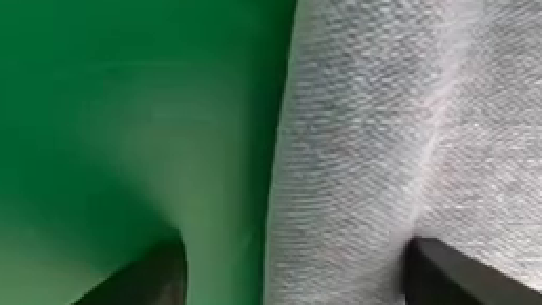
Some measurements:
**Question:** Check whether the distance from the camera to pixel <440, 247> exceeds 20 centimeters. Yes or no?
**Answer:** No.

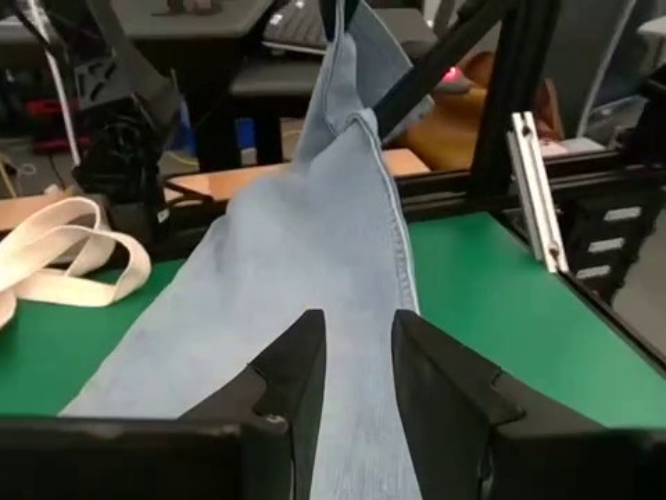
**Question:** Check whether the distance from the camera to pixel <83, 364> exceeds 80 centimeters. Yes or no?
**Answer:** No.

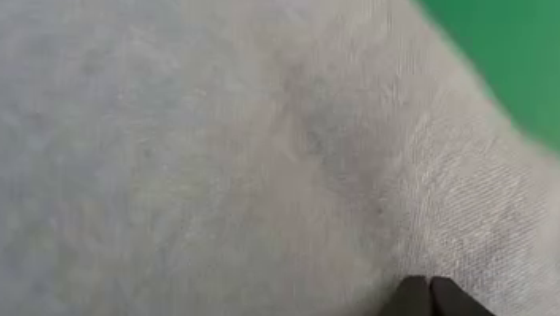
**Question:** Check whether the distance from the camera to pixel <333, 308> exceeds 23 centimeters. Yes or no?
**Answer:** No.

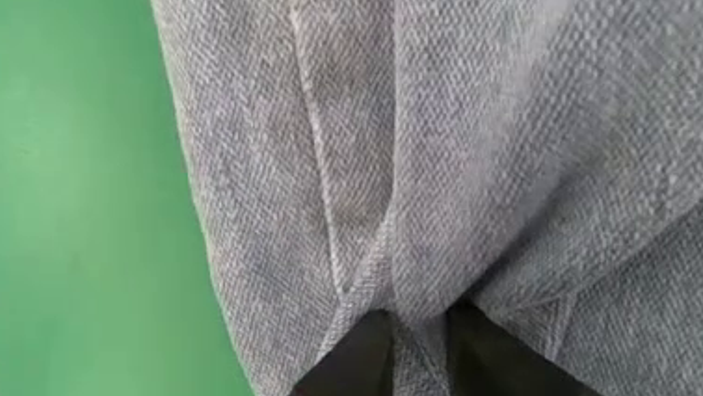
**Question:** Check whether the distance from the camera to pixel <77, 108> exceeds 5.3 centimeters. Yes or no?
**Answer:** Yes.

